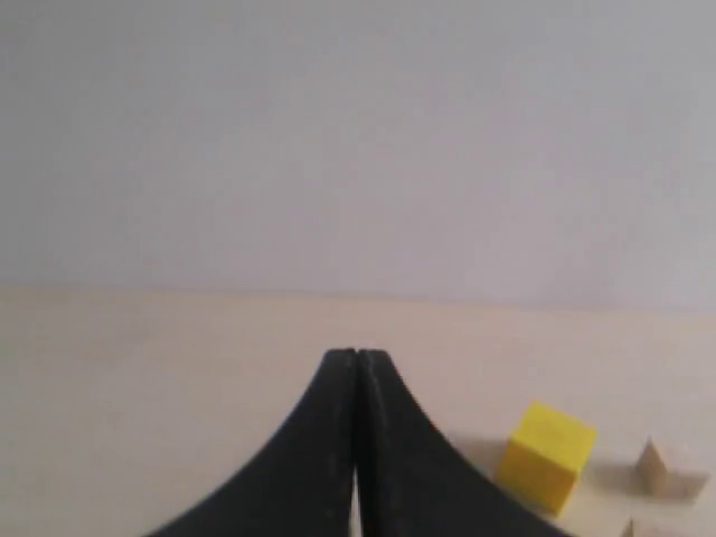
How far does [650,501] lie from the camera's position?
0.498m

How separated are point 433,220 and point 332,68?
22.0 centimetres

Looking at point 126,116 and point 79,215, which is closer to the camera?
point 126,116

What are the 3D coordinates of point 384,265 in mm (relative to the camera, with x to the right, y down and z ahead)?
(36, 29, 706)

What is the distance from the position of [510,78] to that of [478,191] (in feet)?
0.438

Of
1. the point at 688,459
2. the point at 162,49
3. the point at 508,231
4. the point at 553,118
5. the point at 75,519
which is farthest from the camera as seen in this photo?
the point at 508,231

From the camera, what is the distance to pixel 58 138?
59.6 cm

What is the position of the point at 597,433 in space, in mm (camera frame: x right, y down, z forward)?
(246, 193, 565)

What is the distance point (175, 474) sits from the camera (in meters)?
0.474

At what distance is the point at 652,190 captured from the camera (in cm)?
67.1

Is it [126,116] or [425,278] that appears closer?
[126,116]

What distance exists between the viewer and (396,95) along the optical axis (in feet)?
1.945

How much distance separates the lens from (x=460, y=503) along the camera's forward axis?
0.213 feet

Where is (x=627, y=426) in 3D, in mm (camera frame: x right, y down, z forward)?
(282, 191, 578)

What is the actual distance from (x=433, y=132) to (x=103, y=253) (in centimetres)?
41.9

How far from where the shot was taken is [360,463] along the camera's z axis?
10.0 cm

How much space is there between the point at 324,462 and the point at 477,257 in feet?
2.146

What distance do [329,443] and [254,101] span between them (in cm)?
54.9

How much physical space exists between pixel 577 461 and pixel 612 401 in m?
0.185

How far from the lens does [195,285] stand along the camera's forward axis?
705 mm

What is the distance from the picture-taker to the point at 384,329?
680mm

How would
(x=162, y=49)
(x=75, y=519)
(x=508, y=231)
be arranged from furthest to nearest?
(x=508, y=231), (x=162, y=49), (x=75, y=519)

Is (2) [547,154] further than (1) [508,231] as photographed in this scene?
No
